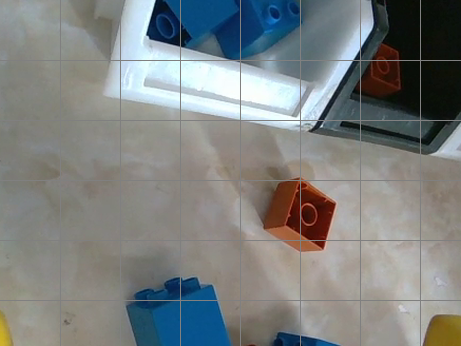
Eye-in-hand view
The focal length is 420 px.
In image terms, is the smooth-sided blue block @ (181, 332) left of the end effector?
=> Yes.
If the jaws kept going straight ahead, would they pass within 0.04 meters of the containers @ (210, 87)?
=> Yes.
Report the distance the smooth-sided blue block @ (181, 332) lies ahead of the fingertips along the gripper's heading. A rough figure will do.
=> Around 0.06 meters.
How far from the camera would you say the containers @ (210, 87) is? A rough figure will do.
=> Around 0.20 meters.
